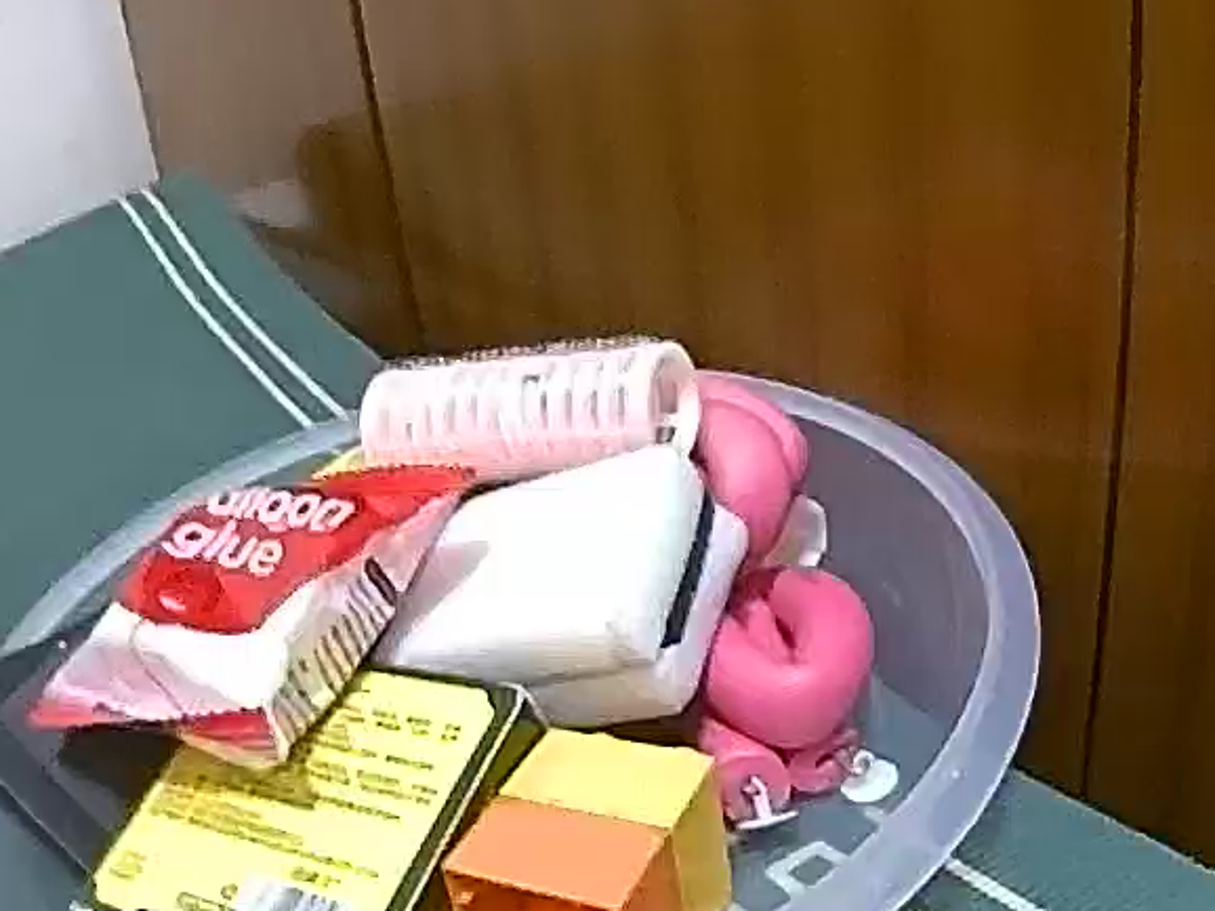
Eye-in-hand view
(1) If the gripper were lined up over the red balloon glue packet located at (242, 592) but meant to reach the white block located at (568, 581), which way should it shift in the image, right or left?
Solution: right
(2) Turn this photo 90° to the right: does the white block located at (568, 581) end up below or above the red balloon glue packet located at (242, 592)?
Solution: below
